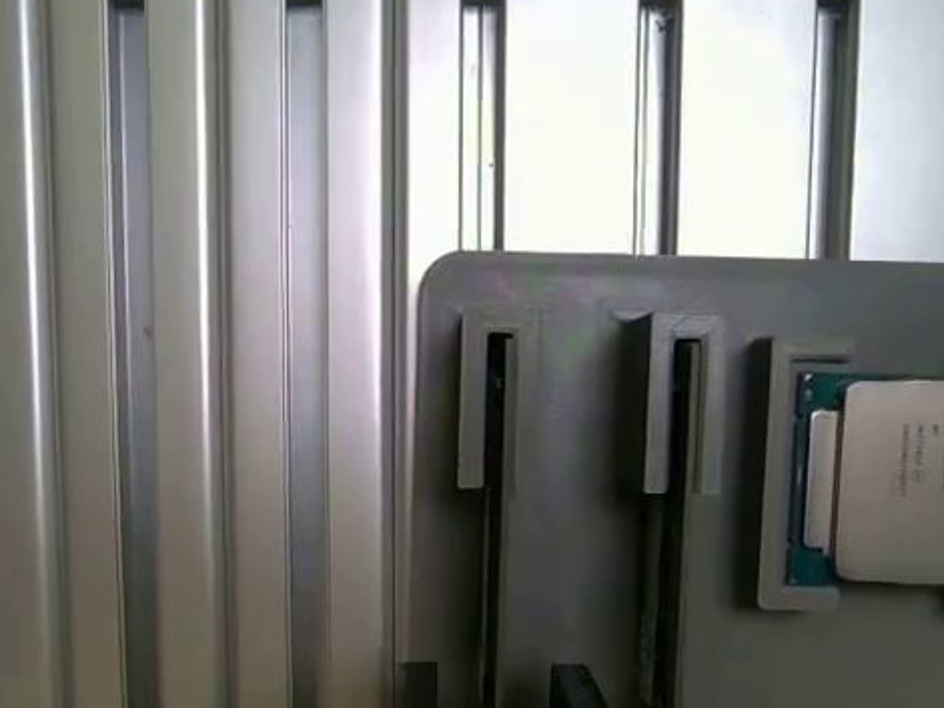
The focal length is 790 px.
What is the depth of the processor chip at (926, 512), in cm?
16.3
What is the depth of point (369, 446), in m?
0.184
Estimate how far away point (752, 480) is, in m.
0.174
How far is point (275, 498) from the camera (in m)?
0.186
